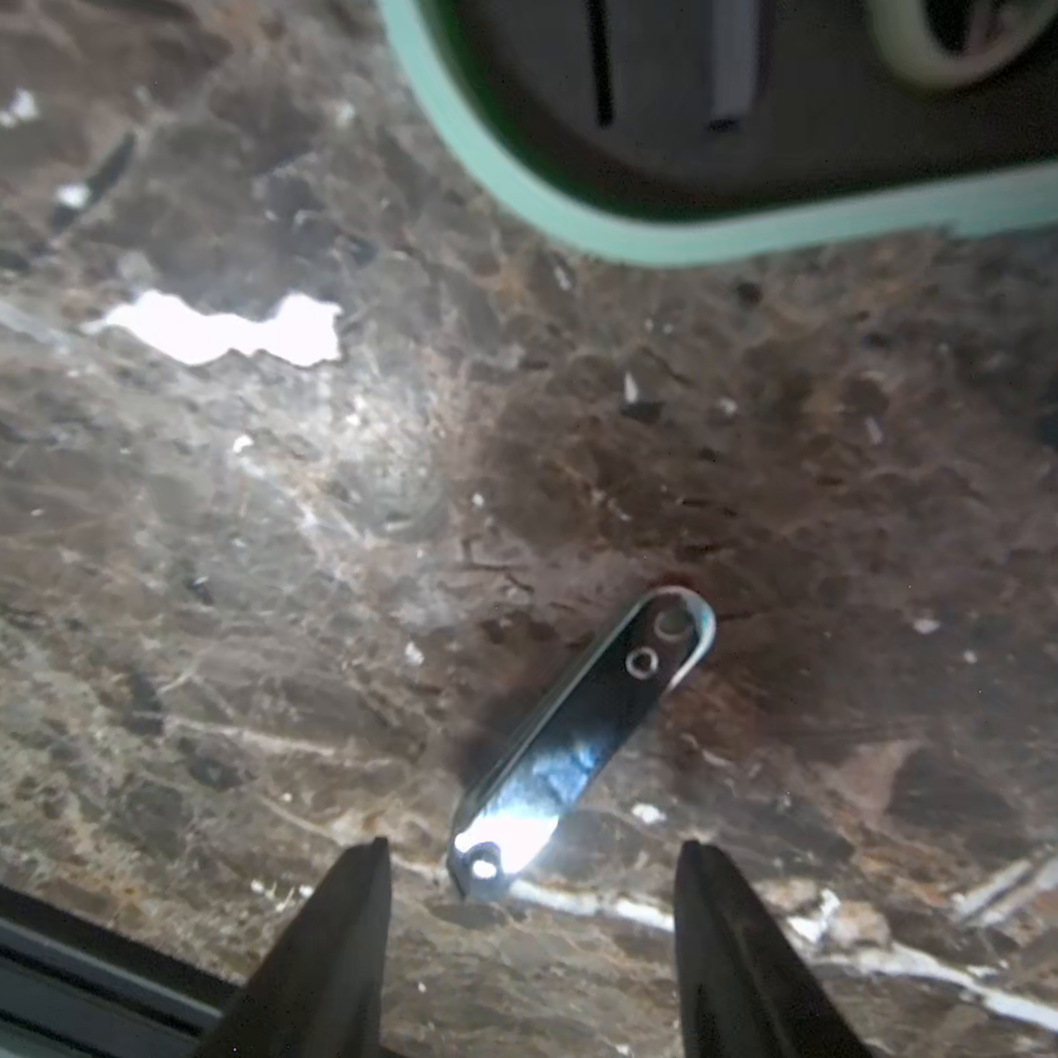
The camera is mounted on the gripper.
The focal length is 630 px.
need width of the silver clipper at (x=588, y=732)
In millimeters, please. I'd say 13 mm.
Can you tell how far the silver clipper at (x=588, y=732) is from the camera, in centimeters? The camera is 9.5 cm from the silver clipper at (x=588, y=732).
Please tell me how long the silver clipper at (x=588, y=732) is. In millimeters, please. It comes to about 59 mm.
